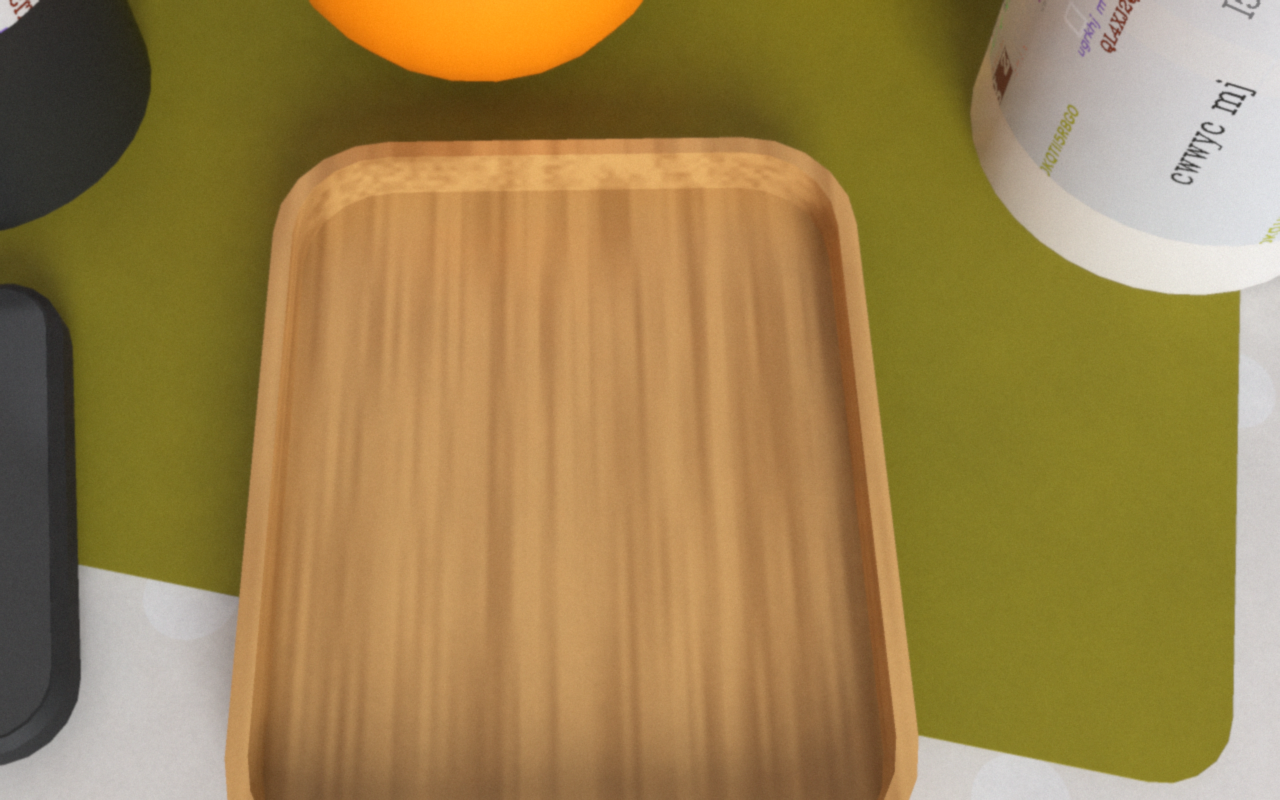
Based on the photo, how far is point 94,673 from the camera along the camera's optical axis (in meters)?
0.212

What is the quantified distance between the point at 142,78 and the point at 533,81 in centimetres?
6.8

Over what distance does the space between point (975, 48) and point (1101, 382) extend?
0.230ft

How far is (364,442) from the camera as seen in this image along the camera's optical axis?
0.226 m

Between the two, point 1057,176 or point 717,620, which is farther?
point 1057,176

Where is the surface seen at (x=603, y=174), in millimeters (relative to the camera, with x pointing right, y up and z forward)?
(-6, 38, 244)

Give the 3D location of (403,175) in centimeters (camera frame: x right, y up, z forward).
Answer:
(-3.9, 3.7, 24.2)

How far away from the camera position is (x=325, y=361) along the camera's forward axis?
23.2 centimetres

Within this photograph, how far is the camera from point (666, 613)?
21.5 cm

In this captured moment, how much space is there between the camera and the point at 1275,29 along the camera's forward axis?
18.9 cm

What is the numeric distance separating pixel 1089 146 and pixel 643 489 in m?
0.086

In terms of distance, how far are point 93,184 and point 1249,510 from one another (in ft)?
0.646

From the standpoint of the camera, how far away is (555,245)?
243mm

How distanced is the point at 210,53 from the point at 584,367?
94 mm

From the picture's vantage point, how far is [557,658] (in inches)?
8.31

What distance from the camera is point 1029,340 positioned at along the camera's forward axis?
9.46 inches

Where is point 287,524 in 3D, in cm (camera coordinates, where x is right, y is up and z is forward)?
(-5.3, -1.9, 21.9)

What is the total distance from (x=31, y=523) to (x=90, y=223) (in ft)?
0.191

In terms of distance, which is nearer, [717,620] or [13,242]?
[717,620]

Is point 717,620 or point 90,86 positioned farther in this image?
point 90,86

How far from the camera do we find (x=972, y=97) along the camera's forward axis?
0.262 metres
